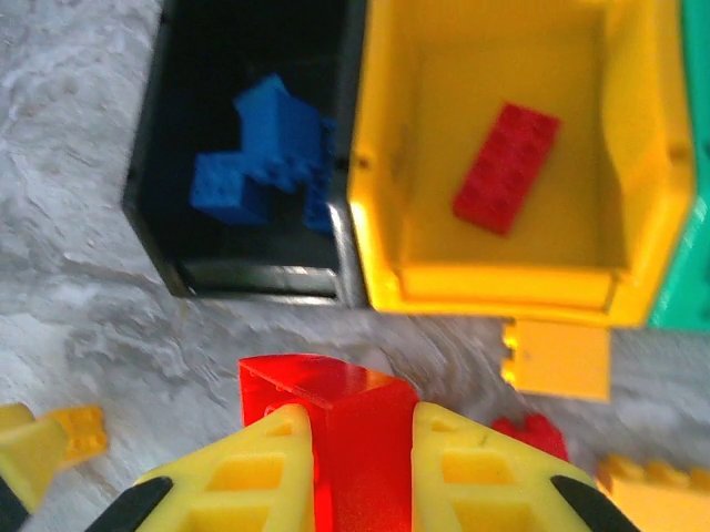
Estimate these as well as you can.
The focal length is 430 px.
Input: For the quickest grab of the black container at [217, 47], should the gripper parked at the right or left edge of the picture be used?
Output: Left
Input: If I exchange the positions of the red lego at [511, 157] and the dark blue lego at [225, 194], which way does the dark blue lego at [225, 194] travel in this photo, right or left?
Output: Right
Input: Suppose you stand behind the camera facing the same way. Which shoulder, left or right, is the red lego at [511, 157] farther from?
Output: Left
